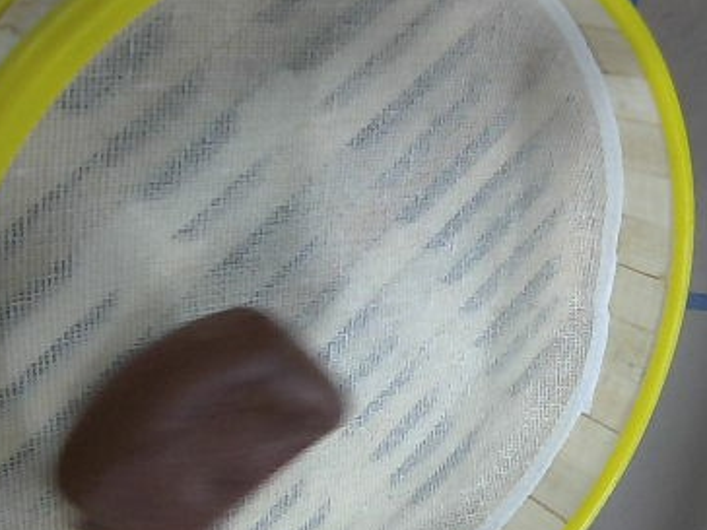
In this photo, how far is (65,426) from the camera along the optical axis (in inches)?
8.72

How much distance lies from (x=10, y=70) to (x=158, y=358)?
0.282ft

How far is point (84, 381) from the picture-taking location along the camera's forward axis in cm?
22.1

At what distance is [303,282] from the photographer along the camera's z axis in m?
0.246

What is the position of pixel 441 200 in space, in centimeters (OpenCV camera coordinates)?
(2.6, -1.9, 26.3)

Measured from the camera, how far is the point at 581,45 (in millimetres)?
253

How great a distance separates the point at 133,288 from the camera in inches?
8.69

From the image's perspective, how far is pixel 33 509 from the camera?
22.1 cm

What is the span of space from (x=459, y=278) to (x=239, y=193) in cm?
8.0

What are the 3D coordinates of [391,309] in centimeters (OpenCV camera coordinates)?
(1.1, 1.3, 26.5)

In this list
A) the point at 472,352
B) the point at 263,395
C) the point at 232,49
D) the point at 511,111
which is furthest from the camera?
the point at 472,352

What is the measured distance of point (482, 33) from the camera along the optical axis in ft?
0.823

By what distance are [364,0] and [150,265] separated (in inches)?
3.33

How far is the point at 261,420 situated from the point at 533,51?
5.15 inches

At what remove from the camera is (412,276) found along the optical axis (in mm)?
265

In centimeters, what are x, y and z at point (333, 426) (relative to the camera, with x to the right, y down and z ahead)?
(-0.6, 4.6, 25.6)

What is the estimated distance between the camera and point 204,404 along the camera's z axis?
228 mm

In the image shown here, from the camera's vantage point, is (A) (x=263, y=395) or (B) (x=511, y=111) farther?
(B) (x=511, y=111)

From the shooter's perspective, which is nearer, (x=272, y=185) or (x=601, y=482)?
(x=272, y=185)

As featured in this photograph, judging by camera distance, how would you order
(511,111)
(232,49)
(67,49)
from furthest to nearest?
1. (511,111)
2. (232,49)
3. (67,49)

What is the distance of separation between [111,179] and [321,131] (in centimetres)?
5.5

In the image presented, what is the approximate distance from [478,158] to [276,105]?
69mm

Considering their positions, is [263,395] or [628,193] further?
[628,193]
